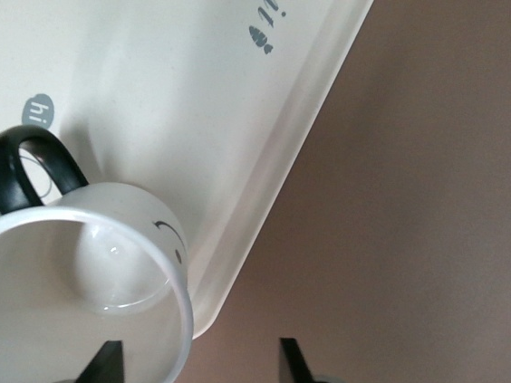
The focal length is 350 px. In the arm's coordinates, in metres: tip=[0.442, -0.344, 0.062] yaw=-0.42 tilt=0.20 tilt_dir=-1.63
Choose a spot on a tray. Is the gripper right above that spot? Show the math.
Tray: pixel (188, 100)
Where the gripper would land: (200, 290)
Error right in the image ~ -0.002 m
Error up in the image ~ 0.117 m
Image right, in the arm's axes = (cos(yaw), sin(yaw)) = (cos(-0.42), sin(-0.42)) = (0.913, -0.408)
Image up, in the arm's axes = (-sin(yaw), cos(yaw)) = (0.408, 0.913)
Move = error right * image right + error up * image up = -0.002 * (0.913, -0.408) + 0.117 * (0.408, 0.913) = (0.046, 0.108) m
Target = tip + move = (0.442, -0.344) + (0.046, 0.108) = (0.488, -0.236) m
Distance to move = sqrt(0.046**2 + 0.108**2) = 0.117 m
Lined up (within 0.02 m)? 0.117 >= 0.02, so no
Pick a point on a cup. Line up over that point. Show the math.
Cup: pixel (69, 275)
Where the gripper would land: (200, 290)
Error right in the image ~ -0.079 m
Error up in the image ~ 0.016 m
Image right, in the arm's axes = (cos(yaw), sin(yaw)) = (cos(-0.42), sin(-0.42)) = (0.913, -0.408)
Image up, in the arm's axes = (-sin(yaw), cos(yaw)) = (0.408, 0.913)
Move = error right * image right + error up * image up = -0.079 * (0.913, -0.408) + 0.016 * (0.408, 0.913) = (-0.066, 0.047) m
Target = tip + move = (0.442, -0.344) + (-0.066, 0.047) = (0.376, -0.297) m
Distance to move = sqrt((-0.066)**2 + 0.047**2) = 0.081 m
Already lined up (within 0.02 m)? 0.081 >= 0.02, so no
